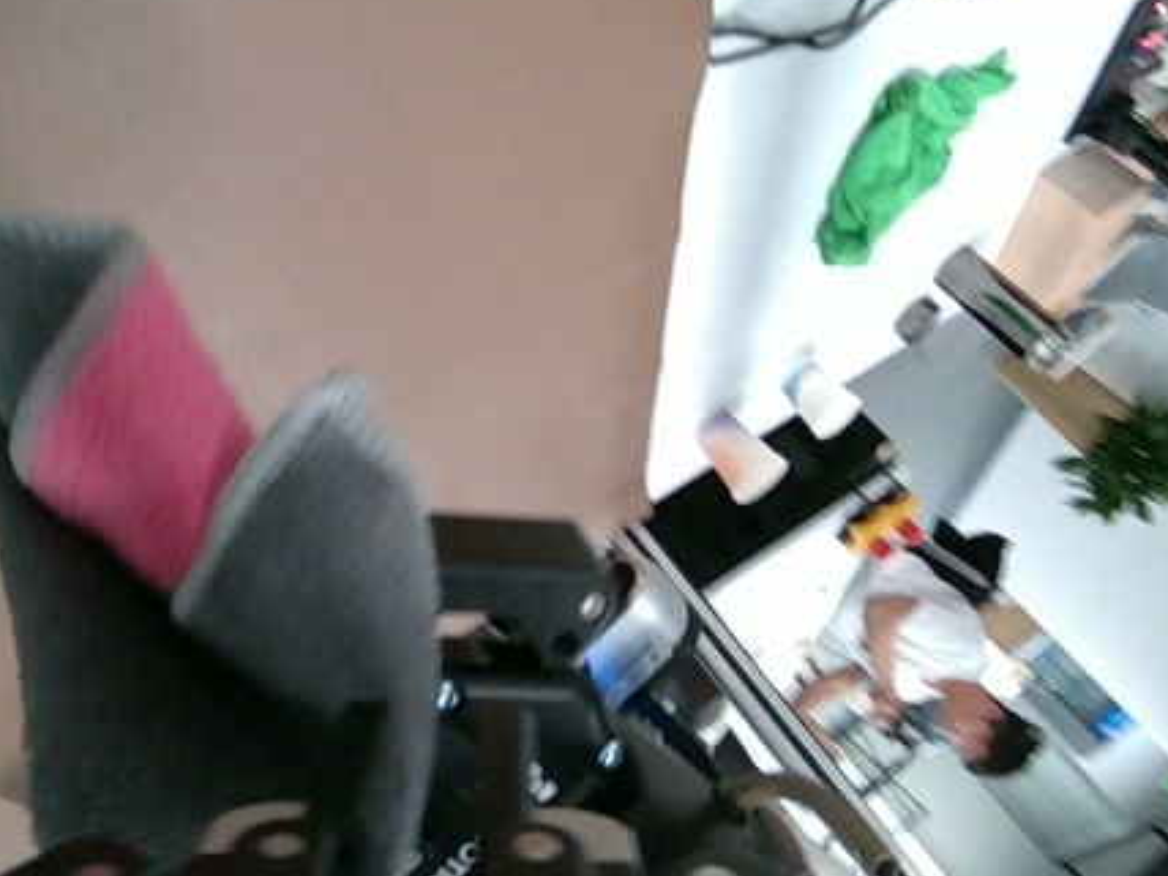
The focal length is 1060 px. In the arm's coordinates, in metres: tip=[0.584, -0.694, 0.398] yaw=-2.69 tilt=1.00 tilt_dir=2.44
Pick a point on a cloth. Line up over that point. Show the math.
Cloth: at (170, 478)
Where the gripper would land: (412, 763)
Offset right in the image ≈ -0.011 m
Offset up in the image ≈ 0.025 m
Image right, in the arm's axes = (cos(yaw), sin(yaw)) = (cos(-2.69), sin(-2.69)) = (-0.900, -0.436)
Image up, in the arm's axes = (-sin(yaw), cos(yaw)) = (0.436, -0.900)
Move = offset right * image right + offset up * image up = -0.011 * (-0.900, -0.436) + 0.025 * (0.436, -0.900) = (0.021, -0.018) m
Target = tip + move = (0.584, -0.694) + (0.021, -0.018) = (0.605, -0.712) m
Length of the move = sqrt(0.021^2 + (-0.018)^2) = 0.028 m
Lined up to begin with (within 0.02 m)? 0.028 >= 0.02, so no
